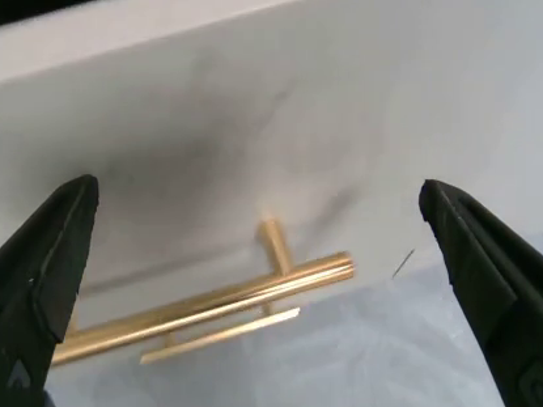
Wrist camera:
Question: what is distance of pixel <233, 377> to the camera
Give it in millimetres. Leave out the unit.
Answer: 519

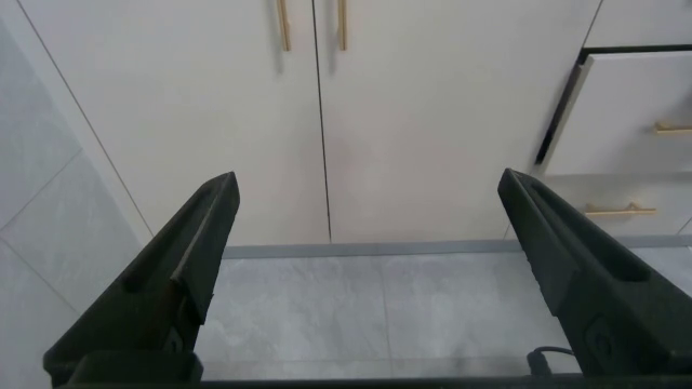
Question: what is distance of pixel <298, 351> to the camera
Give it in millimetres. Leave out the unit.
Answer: 829

